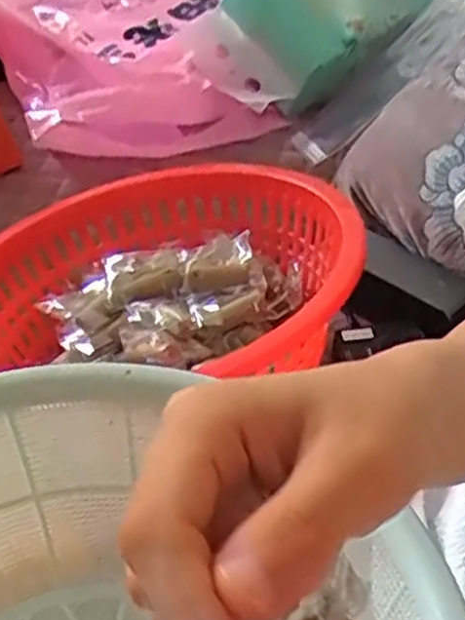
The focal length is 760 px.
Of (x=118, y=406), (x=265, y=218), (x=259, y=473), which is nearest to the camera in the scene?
(x=259, y=473)

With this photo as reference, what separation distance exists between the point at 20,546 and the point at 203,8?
2.290 ft

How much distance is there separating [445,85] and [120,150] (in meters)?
0.32

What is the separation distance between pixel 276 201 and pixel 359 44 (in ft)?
0.92

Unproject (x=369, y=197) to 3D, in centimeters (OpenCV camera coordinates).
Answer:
(12.4, -9.8, 70.3)

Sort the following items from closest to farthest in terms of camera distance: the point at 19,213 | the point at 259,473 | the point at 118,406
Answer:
the point at 259,473, the point at 118,406, the point at 19,213

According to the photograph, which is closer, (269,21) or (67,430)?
(67,430)

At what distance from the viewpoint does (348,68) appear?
860 millimetres

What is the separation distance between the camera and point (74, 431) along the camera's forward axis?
1.322ft

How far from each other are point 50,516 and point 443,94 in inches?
19.75

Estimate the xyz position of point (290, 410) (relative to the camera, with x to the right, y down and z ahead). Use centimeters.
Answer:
(1.4, 2.5, 18.2)

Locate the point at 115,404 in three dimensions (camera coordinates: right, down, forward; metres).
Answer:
(-0.061, 0.050, 0.399)

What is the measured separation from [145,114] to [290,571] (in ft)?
2.27

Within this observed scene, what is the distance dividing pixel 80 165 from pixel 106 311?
0.25 m

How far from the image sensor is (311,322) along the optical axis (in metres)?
0.48

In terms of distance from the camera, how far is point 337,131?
0.84 metres

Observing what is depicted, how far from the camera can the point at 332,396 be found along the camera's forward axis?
187 mm

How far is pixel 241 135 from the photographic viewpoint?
2.797 ft

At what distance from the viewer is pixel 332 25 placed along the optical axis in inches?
33.17

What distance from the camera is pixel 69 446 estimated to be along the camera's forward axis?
406mm

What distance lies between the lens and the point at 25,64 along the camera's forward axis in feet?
3.04

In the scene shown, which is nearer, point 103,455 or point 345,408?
point 345,408

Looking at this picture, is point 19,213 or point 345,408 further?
point 19,213
